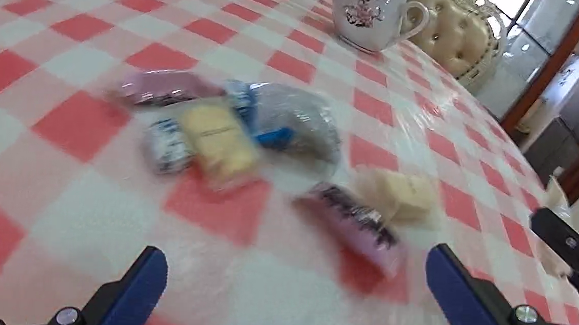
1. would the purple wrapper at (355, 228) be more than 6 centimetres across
no
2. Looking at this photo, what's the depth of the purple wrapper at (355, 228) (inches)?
roughly 7 inches
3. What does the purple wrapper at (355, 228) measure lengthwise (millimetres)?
roughly 75 millimetres
